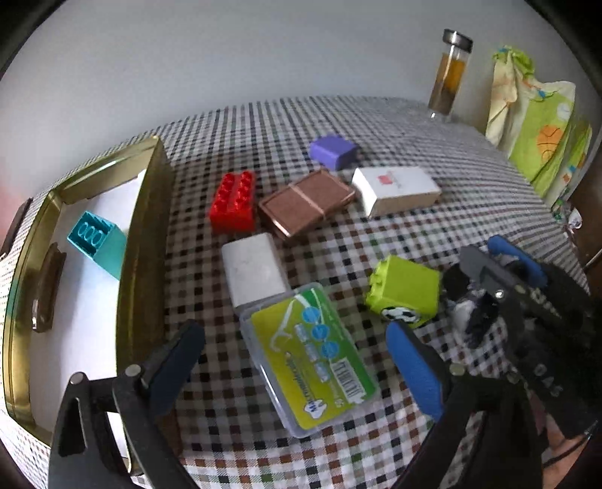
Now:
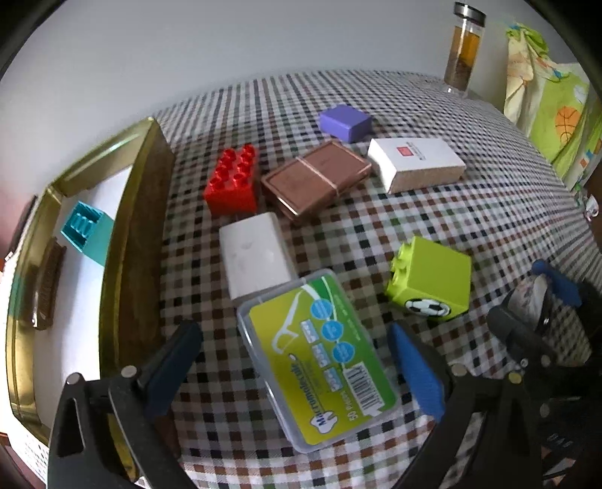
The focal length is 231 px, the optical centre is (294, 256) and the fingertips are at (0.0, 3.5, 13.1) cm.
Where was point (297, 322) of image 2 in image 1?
[291, 325]
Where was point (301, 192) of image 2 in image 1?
[293, 215]
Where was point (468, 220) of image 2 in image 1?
[441, 240]
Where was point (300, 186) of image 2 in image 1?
[291, 211]
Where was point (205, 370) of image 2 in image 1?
[207, 370]
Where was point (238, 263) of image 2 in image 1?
[239, 276]
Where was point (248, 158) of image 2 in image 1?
[247, 184]
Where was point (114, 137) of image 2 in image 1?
[118, 151]
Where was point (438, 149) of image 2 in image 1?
[415, 177]
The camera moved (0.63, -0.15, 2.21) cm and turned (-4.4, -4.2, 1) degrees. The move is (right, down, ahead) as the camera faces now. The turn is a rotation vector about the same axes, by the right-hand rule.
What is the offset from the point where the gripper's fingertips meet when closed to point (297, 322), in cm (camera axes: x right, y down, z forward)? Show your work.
Same point in image 1: (291, 325)
Lens distortion: small
Without the rotation = (291, 325) rotated by (4.4, 4.2, -1) degrees = (309, 306)
Disparity in y = 306 - 322 = -16 px
Pixels from centre = 306 - 256 = 50 px
Depth = (focal length × move down - pixels from centre × move ahead) / disparity = (231 × (-0.15) - 50 × 2.21) / (-16) = (-34.65 - 110.5) / (-16) = -145.15 / (-16) = 9.1 cm
Right of the camera = (x - centre x) × depth / focal length = (297 - 294) × 9.1 / 231 = 0.1 cm
Down from the camera = (y - centre y) × depth / focal length = (322 - 256) × 9.1 / 231 = 2.6 cm
From the fingertips = (right, down, depth) - fingertips = (0.1, 2.6, 9.1) - (0.0, 3.5, 13.1) = (0.1, -0.9, -4.0) cm
Would the fingertips close on that exact spot? no
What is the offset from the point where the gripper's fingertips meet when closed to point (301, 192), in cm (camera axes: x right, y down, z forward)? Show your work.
Same point in image 1: (293, 215)
Lens distortion: small
Without the rotation = (293, 215) rotated by (4.4, 4.2, -1) degrees = (309, 196)
Disparity in x = 309 - 301 = 8 px, too small to triangulate
Depth ≈ 14.3 cm
Right of the camera ≈ 0.5 cm
Down from the camera ≈ -4.1 cm
From the fingertips = (right, down, depth) - fingertips = (0.5, -4.1, 14.3) - (0.0, 3.5, 13.1) = (0.5, -7.6, 1.2) cm
Would the fingertips close on that exact spot? no
